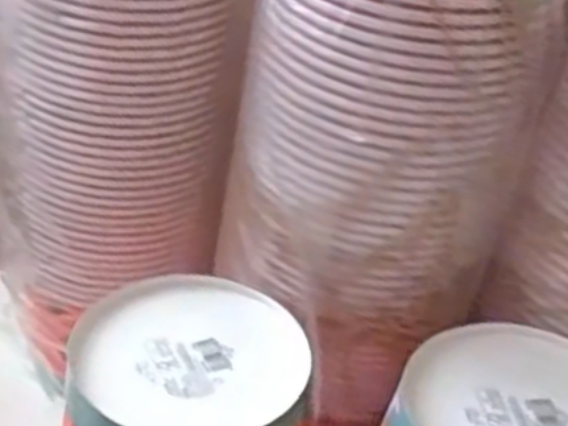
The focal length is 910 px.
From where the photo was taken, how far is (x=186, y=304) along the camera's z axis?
0.53m

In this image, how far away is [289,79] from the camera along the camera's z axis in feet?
1.68

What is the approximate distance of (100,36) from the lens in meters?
0.60

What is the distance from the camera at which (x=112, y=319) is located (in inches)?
20.39

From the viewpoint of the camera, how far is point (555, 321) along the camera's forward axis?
0.55 meters

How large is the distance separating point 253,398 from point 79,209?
0.27 m

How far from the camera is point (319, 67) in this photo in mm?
490

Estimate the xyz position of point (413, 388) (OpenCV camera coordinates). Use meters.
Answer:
(0.070, 0.096, 0.496)

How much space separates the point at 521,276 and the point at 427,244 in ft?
0.19

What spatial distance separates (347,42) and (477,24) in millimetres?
63

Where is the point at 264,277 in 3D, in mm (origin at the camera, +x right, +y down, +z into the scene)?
(-13, 43, 595)

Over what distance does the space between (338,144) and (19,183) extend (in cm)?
27.7

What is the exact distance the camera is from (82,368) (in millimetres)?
482

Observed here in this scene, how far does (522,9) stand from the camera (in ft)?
1.54

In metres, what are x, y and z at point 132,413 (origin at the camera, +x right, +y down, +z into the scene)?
(-0.078, 0.104, 0.458)

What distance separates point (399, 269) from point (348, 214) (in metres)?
0.06

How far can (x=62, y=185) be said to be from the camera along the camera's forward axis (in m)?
0.66

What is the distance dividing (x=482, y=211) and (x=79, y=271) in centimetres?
32.0
